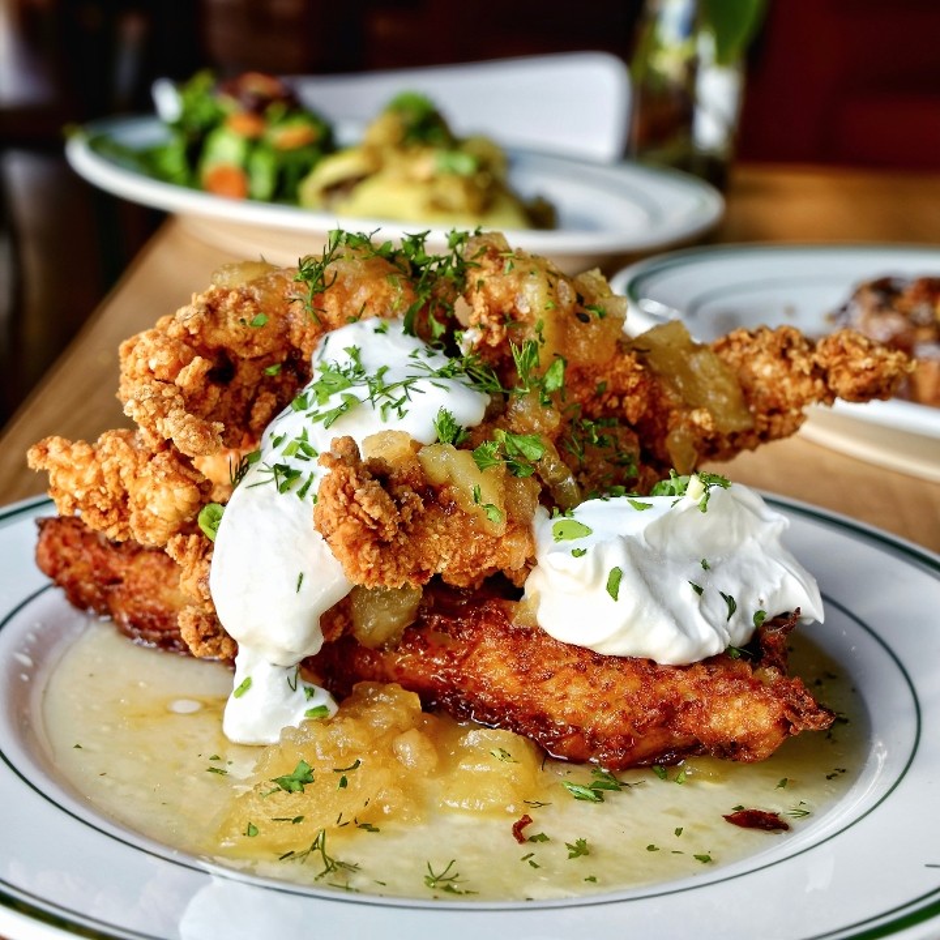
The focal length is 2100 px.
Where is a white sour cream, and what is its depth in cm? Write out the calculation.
Location: (280, 515)
Edges: (225, 730), (393, 323)
Apparent span = √((393 - 225)² + (730 - 323)²) = 440 px
True span ≈ 8.7 cm
Depth = focal length · true span / apparent span = 2100 · 8.7 / 440 = 41.5 cm
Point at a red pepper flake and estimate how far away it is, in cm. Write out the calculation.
Location: (757, 820)
Edges: (725, 816), (789, 824)
Apparent span = √((789 - 725)² + (824 - 816)²) = 64 px
True span ≈ 1.2 cm
Depth = focal length · true span / apparent span = 2100 · 1.2 / 64 = 39.4 cm
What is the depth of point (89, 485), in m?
0.42
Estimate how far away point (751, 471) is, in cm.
58.8
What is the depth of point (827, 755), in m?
0.42
